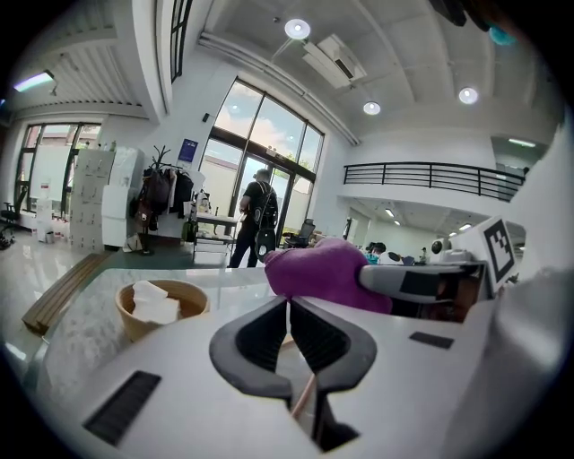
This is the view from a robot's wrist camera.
Of pixel (245, 123) and pixel (311, 177), which is a longer way from the camera? Answer in a sentence. As for pixel (245, 123) and pixel (311, 177), the farther away is pixel (311, 177).
Of pixel (332, 220) and pixel (188, 180), which is a longer way from the camera? Answer in a sentence. As for pixel (332, 220) and pixel (188, 180), the farther away is pixel (332, 220).
How much is the distance from pixel (311, 177) to pixel (188, 180)? Report lengths in feet. Answer in a sentence. The Euclidean distance from pixel (311, 177) to pixel (188, 180) measures 12.3 feet.
What depth would a depth sensor at the camera report for pixel (378, 134)? Report lengths in feet. Answer in a sentence. From where the picture was taken, pixel (378, 134) is about 12.8 feet away.
depth of pixel (292, 203)
Report lengths in feet. Answer in a sentence. The distance between the lens and pixel (292, 203) is 14.3 feet.
is pixel (325, 193) further away than 40 feet from cam
Answer yes or no. no
